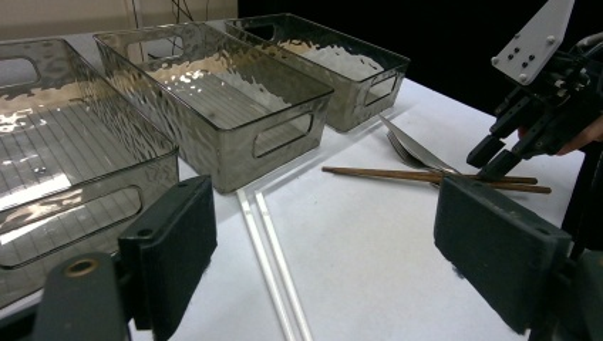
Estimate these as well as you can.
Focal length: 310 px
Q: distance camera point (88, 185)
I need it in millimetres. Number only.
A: 187
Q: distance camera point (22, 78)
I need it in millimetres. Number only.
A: 343
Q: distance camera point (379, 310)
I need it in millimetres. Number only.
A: 234
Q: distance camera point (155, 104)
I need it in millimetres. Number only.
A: 321
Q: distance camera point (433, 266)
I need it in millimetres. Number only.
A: 272
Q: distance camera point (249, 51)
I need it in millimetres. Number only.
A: 415
